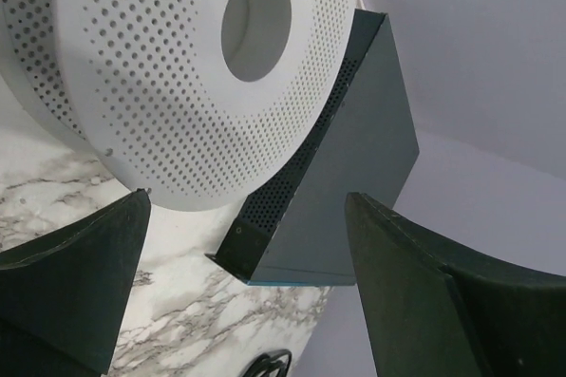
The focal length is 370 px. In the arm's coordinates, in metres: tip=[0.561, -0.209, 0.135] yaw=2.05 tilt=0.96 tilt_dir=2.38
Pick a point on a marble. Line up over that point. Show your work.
Marble: at (193, 322)
Where the gripper would land: (175, 163)
Offset right in the picture ≈ 0.038 m
Offset up in the picture ≈ -0.247 m
Picture right, in the arm's axes = (cos(yaw), sin(yaw)) = (cos(2.05), sin(2.05)) = (-0.461, 0.887)
Picture up, in the arm's axes = (-sin(yaw), cos(yaw)) = (-0.887, -0.461)
Move = offset right · picture right + offset up · picture up = 0.038 · (-0.461, 0.887) + (-0.247) · (-0.887, -0.461) = (0.202, 0.148) m
New position = tip + move = (0.561, -0.209) + (0.202, 0.148) = (0.763, -0.061) m
Distance to move = √(0.202² + 0.148²) = 0.250 m
Already lined up (within 0.02 m)? 0.250 ≥ 0.02, so no
